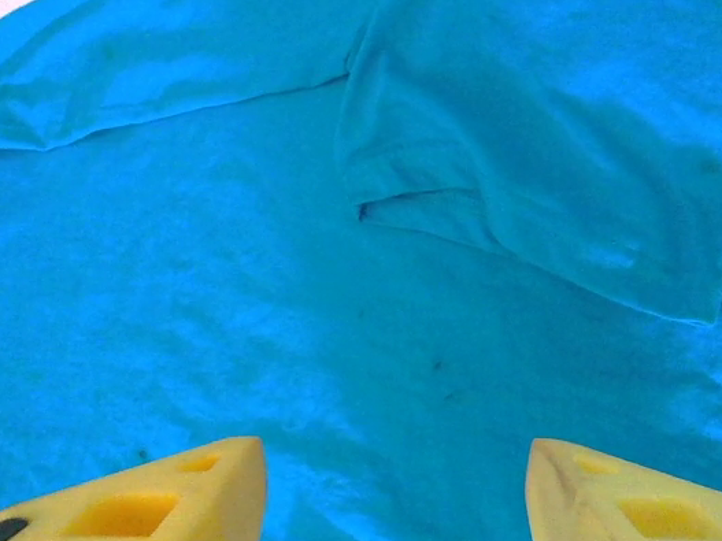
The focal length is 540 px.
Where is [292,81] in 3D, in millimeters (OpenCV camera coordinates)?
(-33, -92, 262)

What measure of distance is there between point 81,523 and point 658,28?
22.3 cm

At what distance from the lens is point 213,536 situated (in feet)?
0.233

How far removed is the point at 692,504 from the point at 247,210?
0.788 ft

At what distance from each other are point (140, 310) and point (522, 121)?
0.749ft

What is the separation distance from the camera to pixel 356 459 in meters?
0.249

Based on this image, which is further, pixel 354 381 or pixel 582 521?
pixel 354 381

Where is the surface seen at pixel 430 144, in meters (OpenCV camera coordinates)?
(0.030, -0.054, 0.230)

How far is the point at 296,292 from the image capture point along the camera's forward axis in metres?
0.264

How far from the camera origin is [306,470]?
0.261m

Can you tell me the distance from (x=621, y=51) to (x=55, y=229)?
1.072 feet

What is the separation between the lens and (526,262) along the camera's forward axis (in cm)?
21.4

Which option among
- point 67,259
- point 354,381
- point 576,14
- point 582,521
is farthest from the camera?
point 67,259

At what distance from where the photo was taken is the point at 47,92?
33.9cm

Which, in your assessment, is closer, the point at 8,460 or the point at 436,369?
the point at 436,369

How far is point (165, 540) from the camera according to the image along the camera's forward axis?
0.062 meters

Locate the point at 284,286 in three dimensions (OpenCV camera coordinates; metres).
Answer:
(-0.037, 0.008, 0.266)

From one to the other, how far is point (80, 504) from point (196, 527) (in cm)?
1.6

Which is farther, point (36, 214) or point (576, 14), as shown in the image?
point (36, 214)

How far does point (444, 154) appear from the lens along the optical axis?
22.8 cm

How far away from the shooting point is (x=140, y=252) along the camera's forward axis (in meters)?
0.310

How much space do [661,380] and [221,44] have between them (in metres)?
0.257

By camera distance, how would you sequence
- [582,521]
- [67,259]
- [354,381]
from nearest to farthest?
[582,521], [354,381], [67,259]
